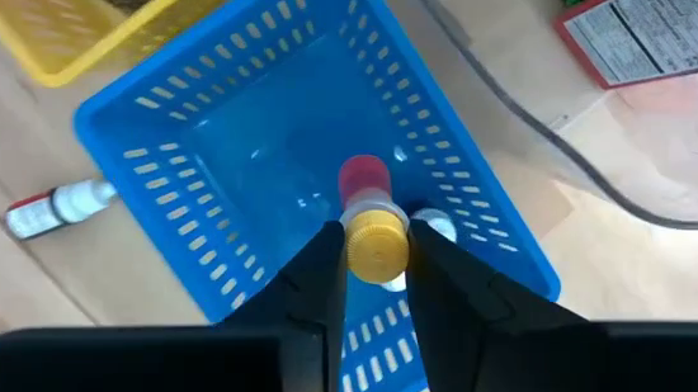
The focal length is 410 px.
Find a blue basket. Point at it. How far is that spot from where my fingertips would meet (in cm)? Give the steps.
Where the fingertips would meet: at (385, 244), depth ≈ 10.9 cm
Blue basket: at (232, 150), depth ≈ 19.6 cm
Forward = object depth - fingertip depth = 19.6 - 10.9 = 8.7 cm
Right of the fingertips ≈ -6.4 cm
Down from the fingertips ≈ -3.0 cm
Distance = √(forward² + right² + down²) = √(8.7² + (-6.4)² + (-3.0)²) = 11.2 cm
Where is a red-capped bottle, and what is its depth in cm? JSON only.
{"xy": [363, 180], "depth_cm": 14.5}
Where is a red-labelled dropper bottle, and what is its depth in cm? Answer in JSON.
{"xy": [57, 208], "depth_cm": 18.1}
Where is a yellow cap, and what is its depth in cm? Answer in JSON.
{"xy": [377, 249], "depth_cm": 10.0}
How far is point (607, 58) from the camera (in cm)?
17.5
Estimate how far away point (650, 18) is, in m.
0.142
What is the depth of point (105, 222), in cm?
19.9
